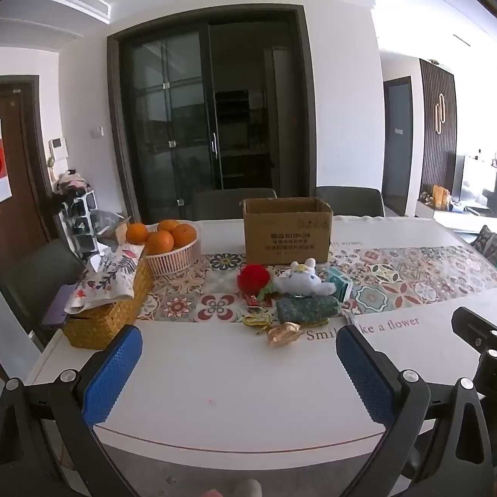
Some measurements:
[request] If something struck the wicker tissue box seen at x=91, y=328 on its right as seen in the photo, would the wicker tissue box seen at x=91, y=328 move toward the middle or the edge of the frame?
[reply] The edge.
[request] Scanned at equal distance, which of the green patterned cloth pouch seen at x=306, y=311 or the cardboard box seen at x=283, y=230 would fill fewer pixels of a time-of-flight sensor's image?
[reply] The green patterned cloth pouch.
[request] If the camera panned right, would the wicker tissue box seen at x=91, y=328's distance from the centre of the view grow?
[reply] Yes.
